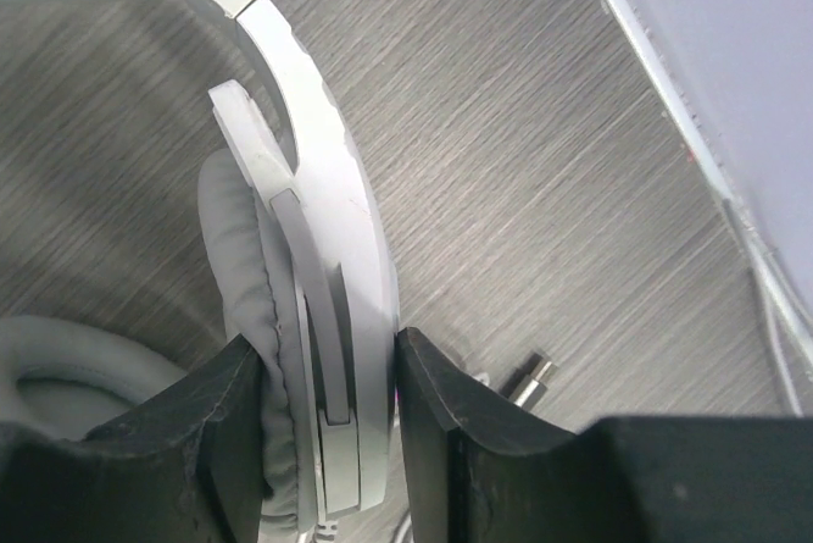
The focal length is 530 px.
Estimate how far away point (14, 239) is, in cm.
20.8
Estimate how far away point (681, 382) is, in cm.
30.2
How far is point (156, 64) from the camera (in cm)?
20.4
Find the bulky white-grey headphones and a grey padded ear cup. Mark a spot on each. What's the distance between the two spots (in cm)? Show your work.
Bulky white-grey headphones: at (300, 260), depth: about 11.8 cm
Grey padded ear cup: at (250, 260), depth: about 12.2 cm
Offset in the image plane: about 1.2 cm
Depth offset = 12.2 - 11.8 = 0.4 cm
Distance = sqrt(offset in the image plane^2 + depth offset^2) = sqrt(1.2^2 + 0.4^2) = 1.3 cm
